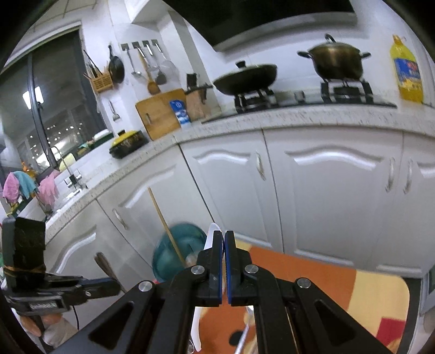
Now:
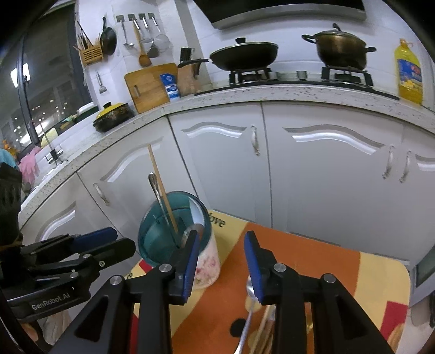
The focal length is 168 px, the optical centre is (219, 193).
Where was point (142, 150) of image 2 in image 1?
[157, 177]
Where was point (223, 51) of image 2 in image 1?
[225, 79]
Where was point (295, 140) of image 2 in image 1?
[297, 163]
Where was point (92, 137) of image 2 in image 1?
[109, 162]
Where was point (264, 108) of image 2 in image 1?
[266, 134]
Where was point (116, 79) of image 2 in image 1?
[128, 106]
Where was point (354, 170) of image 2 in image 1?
[357, 186]
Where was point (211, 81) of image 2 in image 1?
[219, 104]
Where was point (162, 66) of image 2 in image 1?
[170, 93]
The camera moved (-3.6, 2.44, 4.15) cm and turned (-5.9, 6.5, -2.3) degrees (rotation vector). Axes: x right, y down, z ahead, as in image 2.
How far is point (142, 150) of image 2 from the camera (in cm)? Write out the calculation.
Match in image 1: (157, 177)
Lens distortion: too large to triangulate
Depth by eye ≈ 63.5 cm
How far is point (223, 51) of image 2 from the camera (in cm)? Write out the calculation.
Match in image 1: (225, 79)
Lens distortion: too large to triangulate
Depth by eye ≈ 49.1 cm
